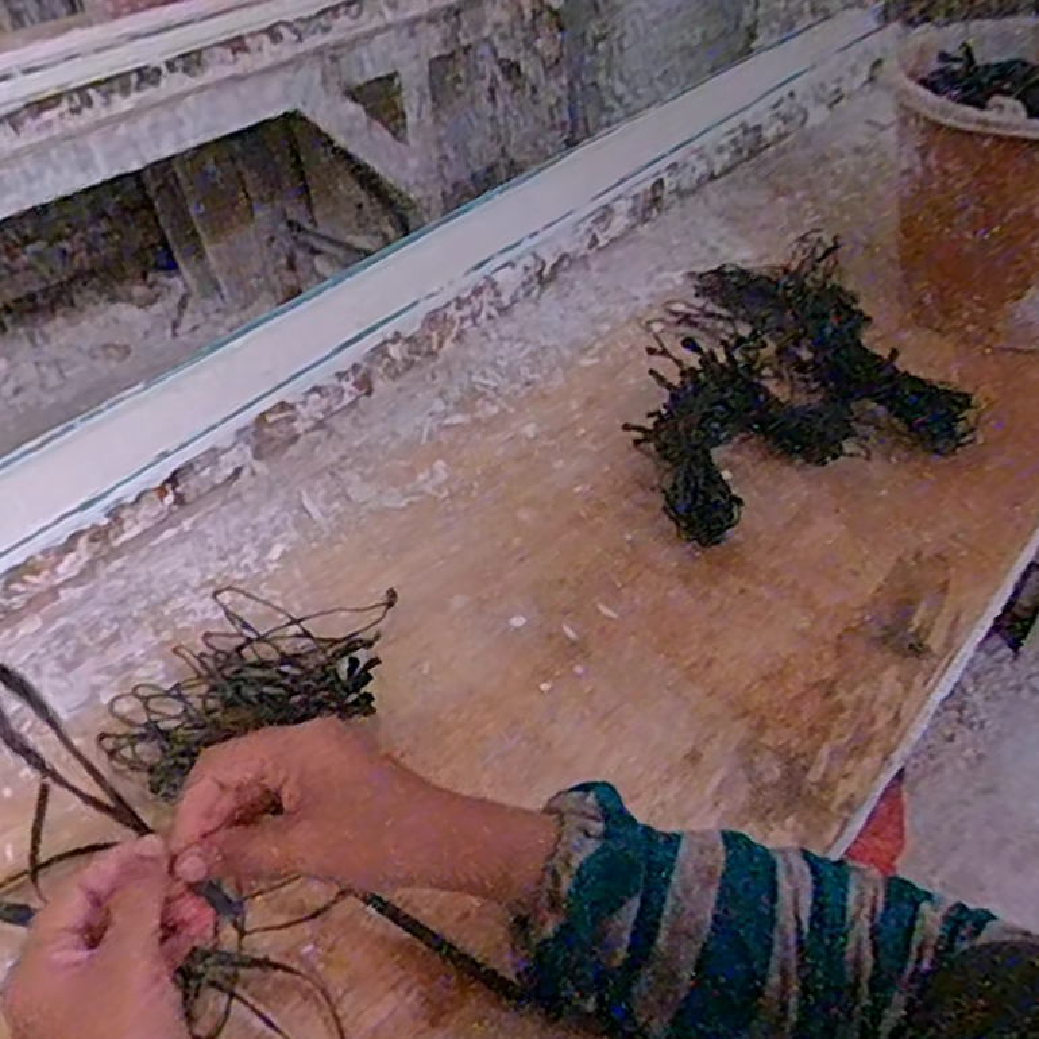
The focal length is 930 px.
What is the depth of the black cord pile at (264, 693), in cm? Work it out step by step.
Edge pixels: (97, 735), (395, 606)
Physical size: about 19.6 cm
Size in the image = sqrt((395 - 97)^2 + (735 - 606)^2) = 325 px
Distance = focal length * physical size / size in the image = 930 * 19.6 / 325 = 56.1 cm
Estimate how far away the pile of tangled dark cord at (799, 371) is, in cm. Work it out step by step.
Edge pixels: (664, 512), (970, 393)
Physical size: about 26.6 cm
Size in the image = sqrt((970 - 664)^2 + (512 - 393)^2) = 328 px
Distance = focal length * physical size / size in the image = 930 * 26.6 / 328 = 75.4 cm
